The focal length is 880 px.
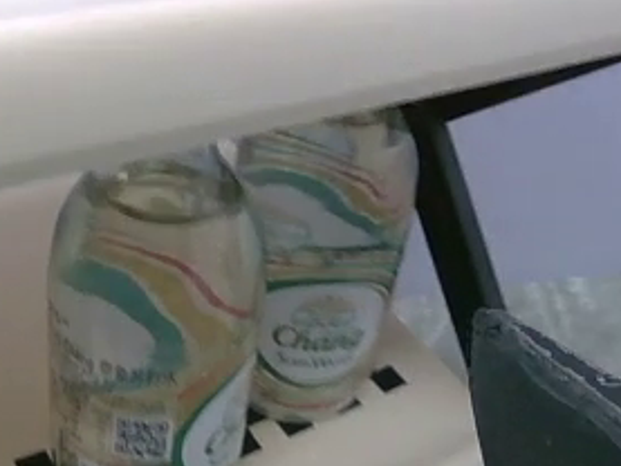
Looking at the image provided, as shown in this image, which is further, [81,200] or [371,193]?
[371,193]

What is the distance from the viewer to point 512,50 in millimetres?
196

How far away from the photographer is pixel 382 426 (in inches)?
14.00

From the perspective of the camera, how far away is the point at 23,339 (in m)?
0.360

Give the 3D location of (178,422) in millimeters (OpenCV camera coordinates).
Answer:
(-39, 56, 256)

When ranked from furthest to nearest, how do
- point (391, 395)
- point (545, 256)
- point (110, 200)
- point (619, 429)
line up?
point (545, 256)
point (391, 395)
point (110, 200)
point (619, 429)

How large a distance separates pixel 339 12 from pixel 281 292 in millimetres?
151

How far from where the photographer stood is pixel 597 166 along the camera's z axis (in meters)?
0.766

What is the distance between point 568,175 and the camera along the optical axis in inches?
29.94

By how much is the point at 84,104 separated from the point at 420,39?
73 mm

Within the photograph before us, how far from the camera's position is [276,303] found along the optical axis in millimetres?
307

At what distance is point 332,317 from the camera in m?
0.309

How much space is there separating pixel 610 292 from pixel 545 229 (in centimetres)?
9.8

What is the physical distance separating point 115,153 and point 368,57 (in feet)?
0.182

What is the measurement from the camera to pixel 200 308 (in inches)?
9.43

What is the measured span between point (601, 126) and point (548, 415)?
66.7 centimetres

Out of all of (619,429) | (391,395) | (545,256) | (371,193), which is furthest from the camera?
(545,256)

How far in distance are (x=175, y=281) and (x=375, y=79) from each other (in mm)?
88

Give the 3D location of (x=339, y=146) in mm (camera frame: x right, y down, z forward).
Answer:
(9, -28, 287)

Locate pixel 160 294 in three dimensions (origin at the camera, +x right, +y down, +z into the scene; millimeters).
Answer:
(-40, 17, 234)

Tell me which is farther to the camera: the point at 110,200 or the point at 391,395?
the point at 391,395

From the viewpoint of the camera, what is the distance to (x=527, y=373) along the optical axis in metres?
0.123

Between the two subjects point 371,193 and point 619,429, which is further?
point 371,193
